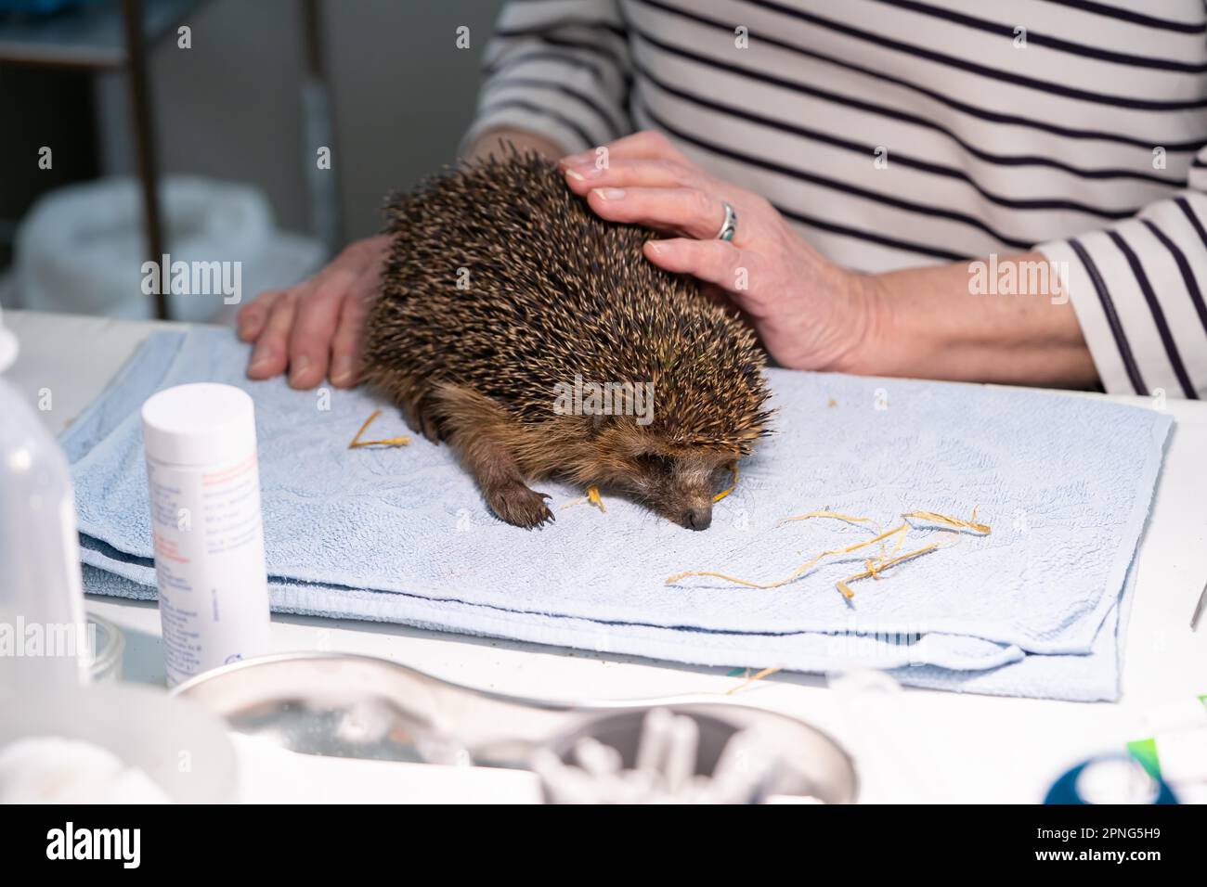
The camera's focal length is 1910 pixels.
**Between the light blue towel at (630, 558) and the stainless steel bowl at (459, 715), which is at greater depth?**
Probably the light blue towel.

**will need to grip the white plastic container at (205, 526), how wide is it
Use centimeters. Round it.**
Roughly 5 centimeters.

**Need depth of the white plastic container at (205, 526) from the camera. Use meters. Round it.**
It's about 0.83 meters away.

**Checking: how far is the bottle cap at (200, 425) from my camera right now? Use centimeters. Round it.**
It's 81 centimeters away.

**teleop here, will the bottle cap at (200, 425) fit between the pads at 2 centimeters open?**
no

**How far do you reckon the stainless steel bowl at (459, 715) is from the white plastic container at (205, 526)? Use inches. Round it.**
Somewhere around 5 inches.

